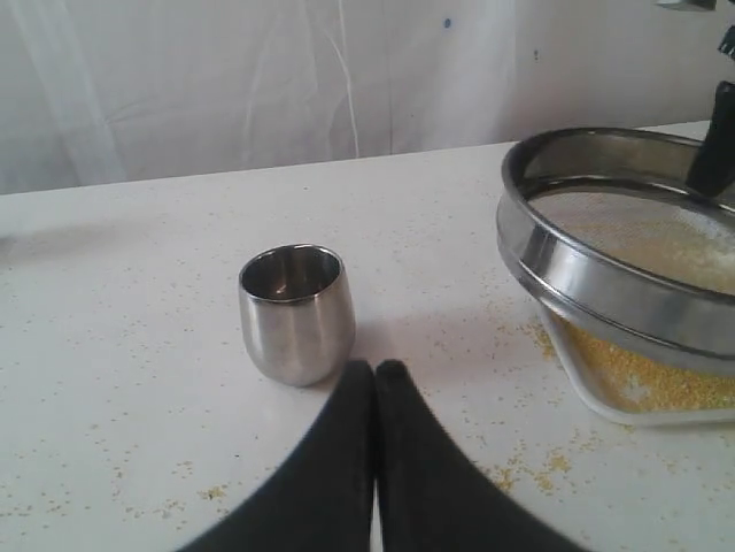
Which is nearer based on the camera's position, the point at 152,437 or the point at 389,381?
the point at 389,381

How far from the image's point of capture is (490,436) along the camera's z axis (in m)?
0.332

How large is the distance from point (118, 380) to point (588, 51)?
2.270 feet

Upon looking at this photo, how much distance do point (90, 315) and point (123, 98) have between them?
15.62 inches

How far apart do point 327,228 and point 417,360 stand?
0.219 metres

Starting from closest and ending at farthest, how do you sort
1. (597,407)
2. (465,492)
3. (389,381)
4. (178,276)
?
(465,492) < (389,381) < (597,407) < (178,276)

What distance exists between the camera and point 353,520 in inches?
2.54

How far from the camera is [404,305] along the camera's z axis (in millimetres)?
448

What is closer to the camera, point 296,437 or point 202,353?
point 296,437

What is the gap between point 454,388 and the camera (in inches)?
14.41

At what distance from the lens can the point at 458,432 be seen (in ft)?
1.101

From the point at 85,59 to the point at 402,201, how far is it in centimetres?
45.1

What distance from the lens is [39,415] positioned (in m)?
0.368

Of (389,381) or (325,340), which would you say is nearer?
(389,381)

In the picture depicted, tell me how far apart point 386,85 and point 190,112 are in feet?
0.880

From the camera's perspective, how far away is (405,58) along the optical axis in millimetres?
756

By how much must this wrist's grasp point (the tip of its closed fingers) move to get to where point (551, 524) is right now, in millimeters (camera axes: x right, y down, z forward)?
(90, 104, 163)

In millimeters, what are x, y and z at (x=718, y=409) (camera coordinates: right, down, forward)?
(204, 92, 331)

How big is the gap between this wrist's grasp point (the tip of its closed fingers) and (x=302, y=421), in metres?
0.244

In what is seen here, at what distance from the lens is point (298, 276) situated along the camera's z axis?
39.1cm

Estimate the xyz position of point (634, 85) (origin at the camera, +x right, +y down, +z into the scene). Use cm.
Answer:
(37.1, -22.8, 78.9)

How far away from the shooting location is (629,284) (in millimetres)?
295

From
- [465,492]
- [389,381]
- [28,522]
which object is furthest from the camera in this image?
[28,522]

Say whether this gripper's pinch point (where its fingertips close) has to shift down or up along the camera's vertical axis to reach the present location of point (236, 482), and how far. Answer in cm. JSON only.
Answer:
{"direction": "down", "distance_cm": 9.6}

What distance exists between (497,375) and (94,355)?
289mm

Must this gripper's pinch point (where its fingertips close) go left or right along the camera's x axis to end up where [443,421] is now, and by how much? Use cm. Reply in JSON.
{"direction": "right", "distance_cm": 4.5}

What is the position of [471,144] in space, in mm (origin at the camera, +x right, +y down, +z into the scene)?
(152, -153, 815)
